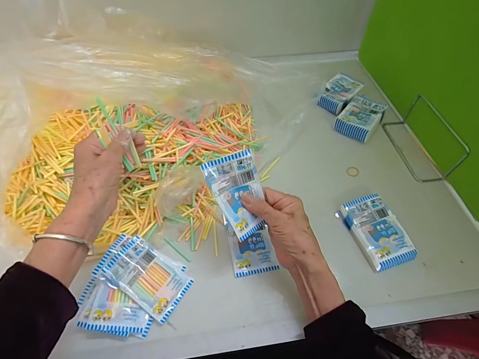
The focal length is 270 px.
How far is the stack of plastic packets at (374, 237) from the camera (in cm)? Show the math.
Endpoints: (356, 198), (398, 265)
Real size ≈ 12.3 cm
Size in pixels = √((398 - 356)² + (265 - 198)²) = 79 px
Depth = focal length × real size / size in pixels = 270 × 12.3 / 79 = 42.0 cm
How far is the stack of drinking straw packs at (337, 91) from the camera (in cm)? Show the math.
Endpoints: (351, 77), (324, 108)
Real size ≈ 9.2 cm
Size in pixels = √((351 - 324)² + (108 - 77)²) = 41 px
Depth = focal length × real size / size in pixels = 270 × 9.2 / 41 = 60.6 cm
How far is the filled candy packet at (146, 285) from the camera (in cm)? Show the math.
Endpoints: (116, 252), (179, 302)
Real size ≈ 10.8 cm
Size in pixels = √((179 - 116)² + (302 - 252)²) = 80 px
Depth = focal length × real size / size in pixels = 270 × 10.8 / 80 = 36.5 cm
